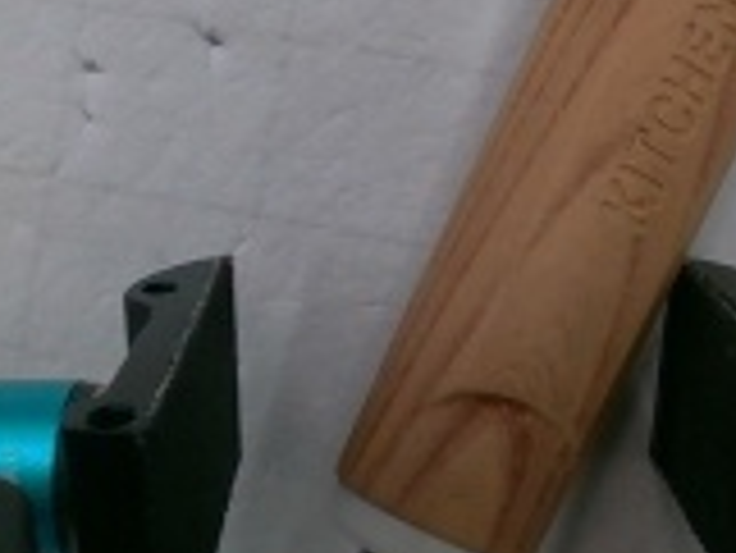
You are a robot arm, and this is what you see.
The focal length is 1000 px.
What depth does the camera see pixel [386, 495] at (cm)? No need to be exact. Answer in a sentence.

From where the picture was taken, pixel [386, 495] is about 9 cm away.

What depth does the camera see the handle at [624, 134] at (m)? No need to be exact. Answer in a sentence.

Relative to the camera, the handle at [624, 134] sits at a depth of 0.09 m.

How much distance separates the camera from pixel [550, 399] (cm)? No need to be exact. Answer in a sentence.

From the lens, pixel [550, 399] is about 9 cm away.

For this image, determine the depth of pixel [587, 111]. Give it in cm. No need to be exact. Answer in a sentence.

In this image, the depth of pixel [587, 111] is roughly 9 cm.

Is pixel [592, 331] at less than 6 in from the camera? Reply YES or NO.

YES

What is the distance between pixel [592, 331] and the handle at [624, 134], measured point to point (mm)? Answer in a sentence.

The vector from pixel [592, 331] to the handle at [624, 134] has a length of 18 mm.

